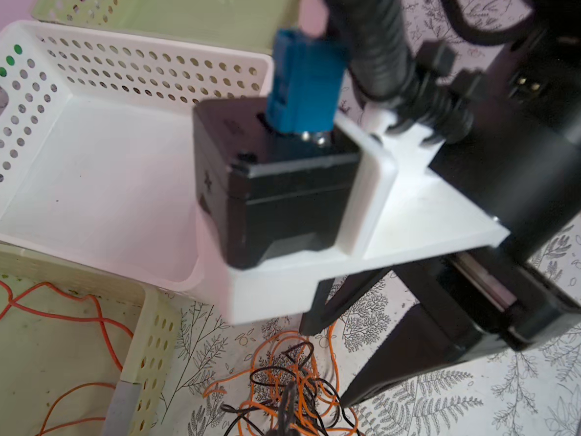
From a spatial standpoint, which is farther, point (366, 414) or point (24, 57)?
point (24, 57)

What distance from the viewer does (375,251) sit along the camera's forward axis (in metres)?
0.09

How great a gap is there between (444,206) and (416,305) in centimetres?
3.6

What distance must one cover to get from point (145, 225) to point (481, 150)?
0.31m

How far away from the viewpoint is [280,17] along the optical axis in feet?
1.48

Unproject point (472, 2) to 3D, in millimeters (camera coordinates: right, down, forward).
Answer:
(222, -242, 437)

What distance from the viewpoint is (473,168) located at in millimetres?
117

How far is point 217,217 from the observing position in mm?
71

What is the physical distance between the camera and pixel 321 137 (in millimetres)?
72

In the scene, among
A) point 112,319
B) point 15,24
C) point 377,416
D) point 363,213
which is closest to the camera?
point 363,213

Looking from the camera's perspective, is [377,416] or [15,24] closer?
[377,416]

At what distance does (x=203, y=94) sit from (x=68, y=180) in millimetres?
176

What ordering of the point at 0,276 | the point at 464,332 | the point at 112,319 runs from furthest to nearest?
1. the point at 0,276
2. the point at 112,319
3. the point at 464,332

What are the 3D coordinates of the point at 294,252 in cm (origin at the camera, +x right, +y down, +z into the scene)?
(0.1, 0.9, 8.1)

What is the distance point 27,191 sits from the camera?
1.196ft

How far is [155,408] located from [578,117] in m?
0.31

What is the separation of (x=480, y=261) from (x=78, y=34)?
15.84 inches

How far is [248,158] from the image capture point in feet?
0.21

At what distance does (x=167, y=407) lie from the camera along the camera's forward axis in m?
0.27

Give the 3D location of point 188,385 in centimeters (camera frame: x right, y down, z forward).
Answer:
(-9.0, 13.8, 27.2)

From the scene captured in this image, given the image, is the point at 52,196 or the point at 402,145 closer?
the point at 402,145

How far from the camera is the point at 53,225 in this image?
34.4 centimetres

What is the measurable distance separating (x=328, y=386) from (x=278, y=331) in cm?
6.1
